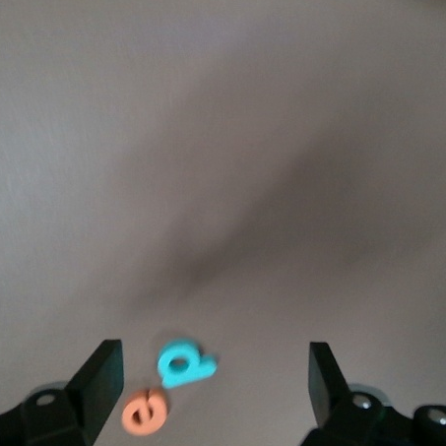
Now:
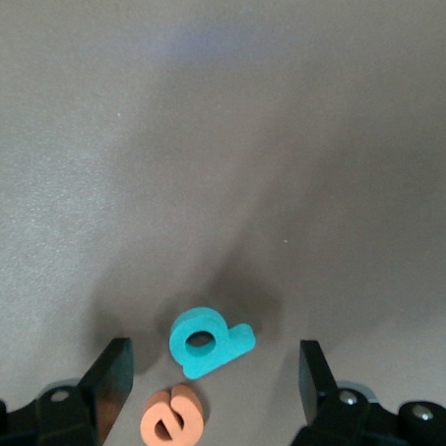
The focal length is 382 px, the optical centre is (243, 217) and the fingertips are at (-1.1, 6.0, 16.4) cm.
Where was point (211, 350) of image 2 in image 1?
[184, 371]
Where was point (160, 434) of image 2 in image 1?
[135, 420]
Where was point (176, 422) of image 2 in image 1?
[147, 414]
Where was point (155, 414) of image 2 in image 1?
[134, 405]
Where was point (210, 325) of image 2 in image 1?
[188, 356]
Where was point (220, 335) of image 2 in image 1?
[193, 363]
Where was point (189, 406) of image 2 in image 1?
[159, 404]
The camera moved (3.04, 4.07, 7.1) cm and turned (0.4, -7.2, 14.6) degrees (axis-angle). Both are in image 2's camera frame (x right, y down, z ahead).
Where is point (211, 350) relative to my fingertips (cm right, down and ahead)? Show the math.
In image 1: (184, 371)
Lens distortion: small
Corrected for the turn = (184, 371) rotated by (-0.4, 7.2, -14.6) degrees = (273, 377)
Disparity in x = 273 − 211 = 62 px
Pixels from centre = 273 − 243 = 30 px
Depth = (focal length × move right − pixels from centre × move ahead) ÷ disparity = (382 × 3.04 − 30 × 7.1) ÷ 62 = (1161.28 − 213) ÷ 62 = 948.28 ÷ 62 = 15.3 cm
Right of the camera = (x − centre x) × depth ÷ focal length = (211 − 243) × 15.3 ÷ 382 = -1.3 cm
Down from the camera = (y − centre y) × depth ÷ focal length = (350 − 217) × 15.3 ÷ 382 = 5.3 cm
From the fingertips = (right, down, depth) − fingertips = (-1.3, 5.3, 15.3) − (-1.1, 6.0, 16.4) = (-0.2, -0.7, -1.1) cm
Between the fingers? yes
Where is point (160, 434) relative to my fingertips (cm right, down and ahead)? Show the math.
In image 1: (135, 420)
Lens distortion: small
Corrected for the turn = (135, 420) rotated by (-0.4, 7.2, -14.6) degrees = (238, 434)
Disparity in x = 238 − 160 = 78 px
Pixels from centre = 238 − 243 = -5 px
Depth = (focal length × move right − pixels from centre × move ahead) ÷ disparity = (382 × 3.04 − (-5) × 7.1) ÷ 78 = (1161.28 − (-35.5)) ÷ 78 = 1196.78 ÷ 78 = 15.3 cm
Right of the camera ≈ -3.4 cm
Down from the camera ≈ 8.8 cm
From the fingertips = (right, down, depth) − fingertips = (-3.4, 8.8, 15.3) − (-1.1, 6.0, 16.4) = (-2.3, 2.8, -1.1) cm
Between the fingers? no
